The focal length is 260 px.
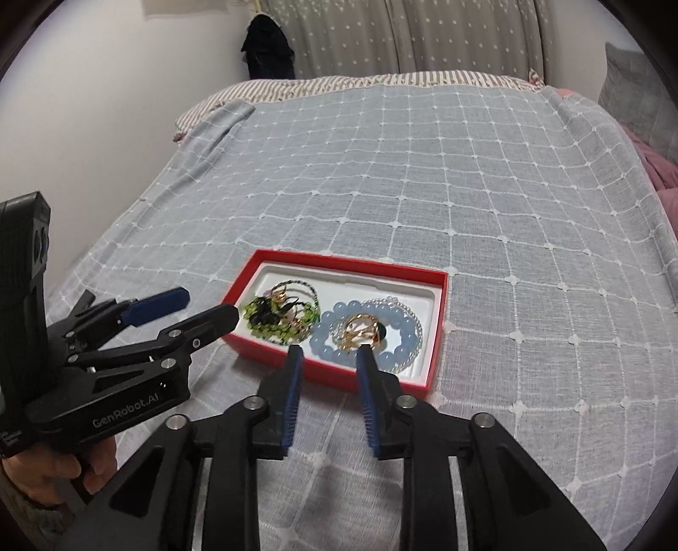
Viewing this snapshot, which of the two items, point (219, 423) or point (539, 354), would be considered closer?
point (219, 423)

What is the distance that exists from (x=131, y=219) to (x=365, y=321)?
708 mm

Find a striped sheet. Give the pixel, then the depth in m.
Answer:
[339,83], 0.662 m

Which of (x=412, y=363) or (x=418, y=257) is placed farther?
(x=418, y=257)

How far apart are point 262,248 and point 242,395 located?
20.1 centimetres

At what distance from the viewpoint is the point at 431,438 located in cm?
6.1

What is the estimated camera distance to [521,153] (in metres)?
0.373

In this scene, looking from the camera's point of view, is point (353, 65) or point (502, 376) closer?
point (502, 376)

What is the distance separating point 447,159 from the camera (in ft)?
1.416

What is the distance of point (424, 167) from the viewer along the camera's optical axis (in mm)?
423

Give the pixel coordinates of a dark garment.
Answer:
(267, 47)

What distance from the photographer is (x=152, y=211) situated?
0.556 meters

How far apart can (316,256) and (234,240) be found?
0.671 feet

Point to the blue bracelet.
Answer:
[322, 335]

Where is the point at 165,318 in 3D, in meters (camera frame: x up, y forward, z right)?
(-0.042, 0.287, -0.214)

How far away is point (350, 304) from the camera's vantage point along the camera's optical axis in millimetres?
194

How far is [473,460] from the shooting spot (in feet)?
0.178

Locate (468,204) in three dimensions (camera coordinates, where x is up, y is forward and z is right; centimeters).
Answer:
(11.8, 32.8, 19.7)

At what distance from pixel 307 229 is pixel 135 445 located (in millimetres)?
344

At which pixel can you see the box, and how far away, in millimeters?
(352, 265), 210 millimeters

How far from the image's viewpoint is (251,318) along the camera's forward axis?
0.212m
